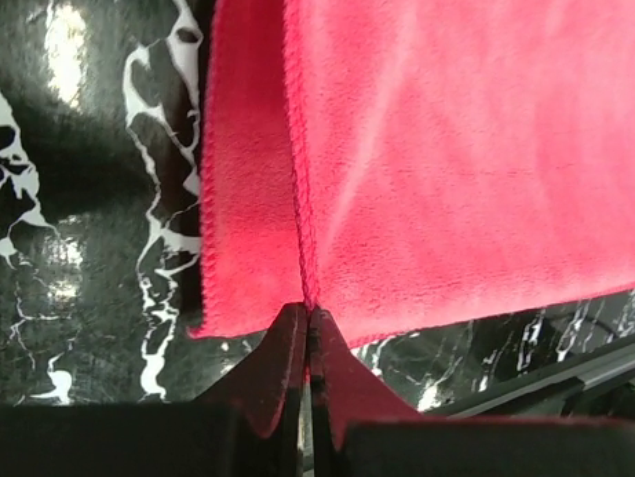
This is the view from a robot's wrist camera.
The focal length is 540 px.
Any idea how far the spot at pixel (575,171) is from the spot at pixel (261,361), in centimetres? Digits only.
23.6
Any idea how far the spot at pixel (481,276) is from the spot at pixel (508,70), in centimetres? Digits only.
9.2
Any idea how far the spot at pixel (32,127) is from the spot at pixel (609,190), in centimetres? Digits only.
27.4
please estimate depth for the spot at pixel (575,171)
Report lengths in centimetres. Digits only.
27.5
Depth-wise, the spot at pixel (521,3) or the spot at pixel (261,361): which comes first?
spot at pixel (261,361)
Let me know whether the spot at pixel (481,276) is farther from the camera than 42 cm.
Nope
